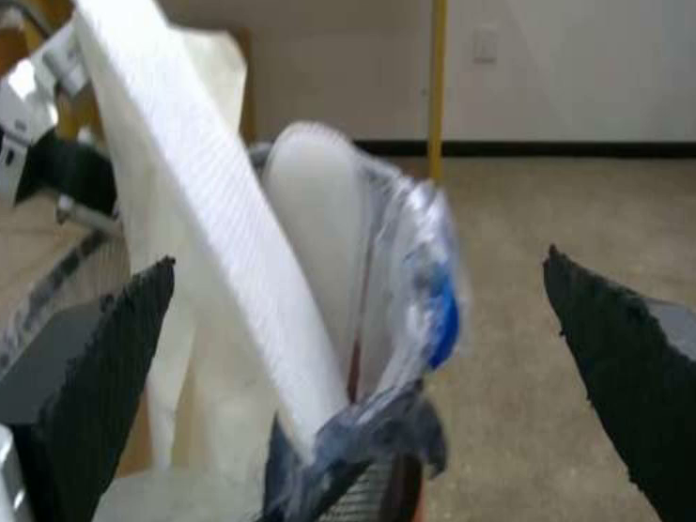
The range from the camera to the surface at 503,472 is 26.3 inches.
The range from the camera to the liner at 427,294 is 8.8 inches.
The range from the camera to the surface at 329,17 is 69.4 inches.
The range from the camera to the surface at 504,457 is 27.1 inches.
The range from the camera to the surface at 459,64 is 71.6 inches.
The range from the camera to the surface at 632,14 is 67.1 inches.
